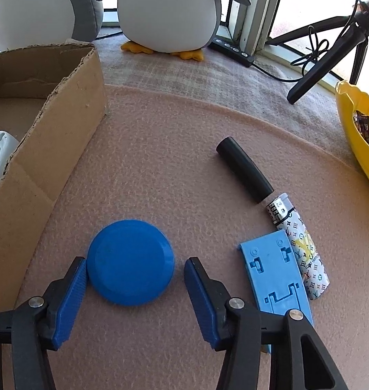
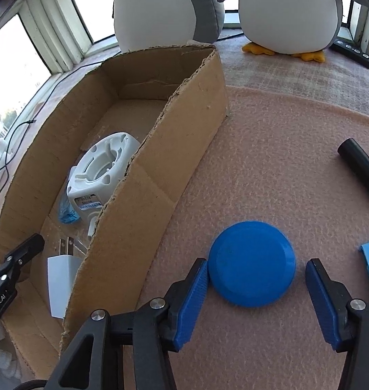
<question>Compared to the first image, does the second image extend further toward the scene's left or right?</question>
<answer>left</answer>
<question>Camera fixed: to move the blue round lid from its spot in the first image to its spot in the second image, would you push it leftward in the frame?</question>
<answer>no</answer>
